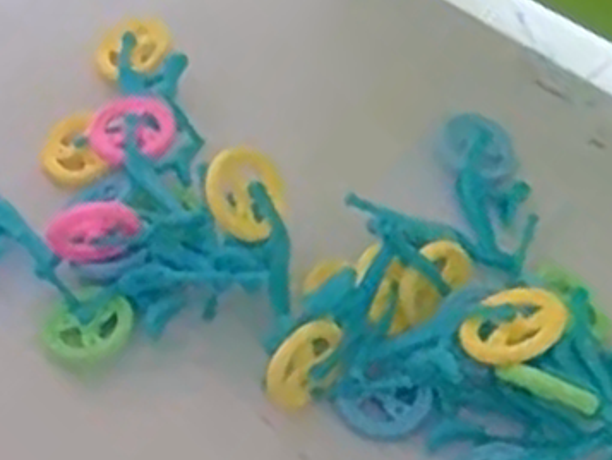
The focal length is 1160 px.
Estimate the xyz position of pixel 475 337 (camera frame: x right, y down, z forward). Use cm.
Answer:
(4.9, 3.2, 34.5)

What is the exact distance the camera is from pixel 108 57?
0.43 meters

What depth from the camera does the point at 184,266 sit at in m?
0.37

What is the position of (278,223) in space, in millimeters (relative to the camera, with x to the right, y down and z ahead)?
(-9, -2, 367)

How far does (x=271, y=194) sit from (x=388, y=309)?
52 mm

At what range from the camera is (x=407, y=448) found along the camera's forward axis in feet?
1.18

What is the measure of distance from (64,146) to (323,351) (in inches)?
4.91

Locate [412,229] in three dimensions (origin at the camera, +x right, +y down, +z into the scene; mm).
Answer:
(33, 0, 374)

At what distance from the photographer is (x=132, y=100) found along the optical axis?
0.41 m

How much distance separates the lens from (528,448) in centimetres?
35.4

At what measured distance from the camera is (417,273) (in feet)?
1.22

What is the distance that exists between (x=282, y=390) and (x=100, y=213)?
81mm

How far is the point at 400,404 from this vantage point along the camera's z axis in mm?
360

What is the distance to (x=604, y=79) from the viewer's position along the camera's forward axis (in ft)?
1.50

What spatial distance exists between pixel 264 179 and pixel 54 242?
0.07 m

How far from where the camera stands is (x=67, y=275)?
37.3cm
